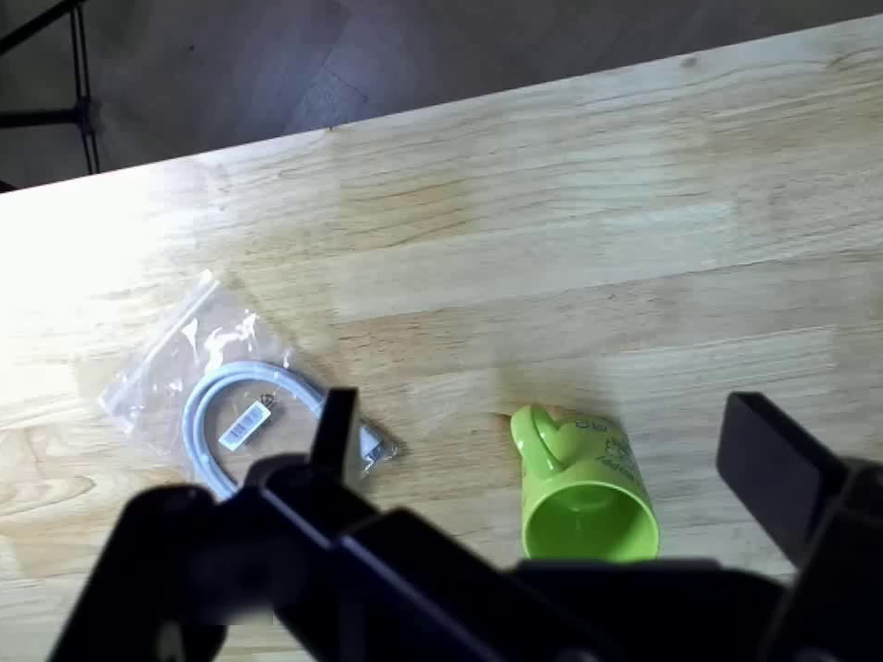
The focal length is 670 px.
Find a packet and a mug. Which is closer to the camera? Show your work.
Packet: pixel (222, 387), depth ≈ 52.4 cm
Mug: pixel (585, 474), depth ≈ 42.1 cm
Depths: 42.1 < 52.4
Answer: mug
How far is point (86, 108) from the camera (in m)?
1.357
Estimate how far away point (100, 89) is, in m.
1.386
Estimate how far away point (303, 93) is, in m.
1.329
